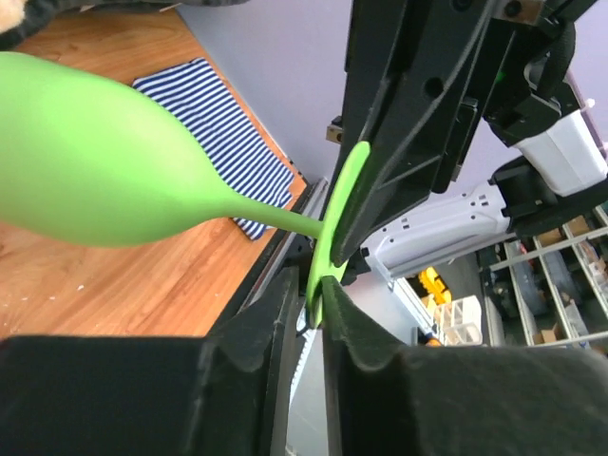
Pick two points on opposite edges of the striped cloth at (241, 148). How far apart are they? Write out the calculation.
Actual size ~ 29.2 cm
Opposite edges: (165, 70), (290, 198)
Size in the image = sqrt((290 - 165)**2 + (198 - 70)**2) = 179 px
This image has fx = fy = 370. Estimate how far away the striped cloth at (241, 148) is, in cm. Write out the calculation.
Depth = focal length * actual size / size in the image = 370 * 29.2 / 179 = 60.4 cm
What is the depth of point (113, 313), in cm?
37.6
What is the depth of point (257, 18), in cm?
70.2
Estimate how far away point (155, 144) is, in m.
0.136
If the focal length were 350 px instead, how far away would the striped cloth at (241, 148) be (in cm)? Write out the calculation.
Depth = focal length * actual size / size in the image = 350 * 29.2 / 179 = 57.1 cm
